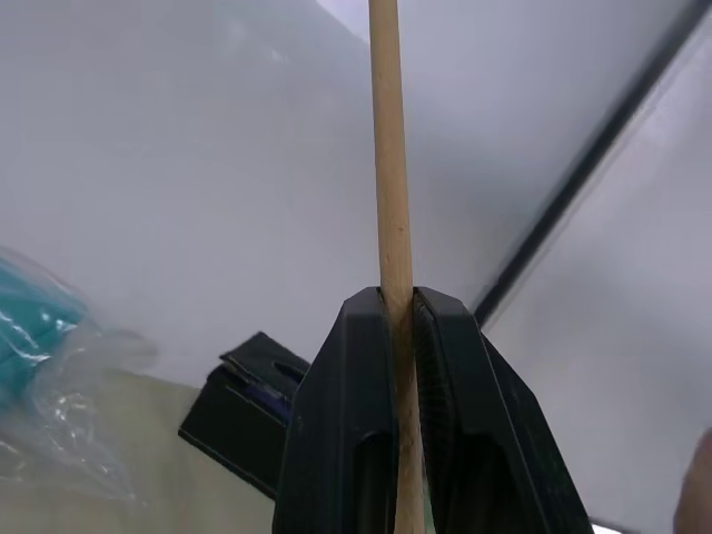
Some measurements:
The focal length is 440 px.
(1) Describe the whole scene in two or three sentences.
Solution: A black gripper is closed on a light wooden stick that runs up to the top of the view. Behind it are pale grey-white surfaces with a dark diagonal strip on the right, and a beige area at the lower left. A black boxy object and a teal item in clear plastic are on the left, and a bit of what looks like skin shows at the right edge.
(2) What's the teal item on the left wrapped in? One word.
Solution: Plastic
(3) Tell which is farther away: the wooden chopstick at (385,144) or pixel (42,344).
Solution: Pixel (42,344), I'd say.
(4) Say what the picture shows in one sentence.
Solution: A black two-jaw gripper holds a thin wooden stick, with a black boxy object and a teal item in clear plastic off to the left.
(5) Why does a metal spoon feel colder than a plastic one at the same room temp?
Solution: Metal conducts heat away from your skin faster than plastic does.
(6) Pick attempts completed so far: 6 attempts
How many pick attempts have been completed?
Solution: 6 attempts have been completed.
